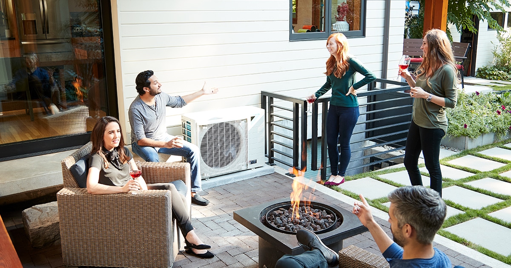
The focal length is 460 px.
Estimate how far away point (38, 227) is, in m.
3.506
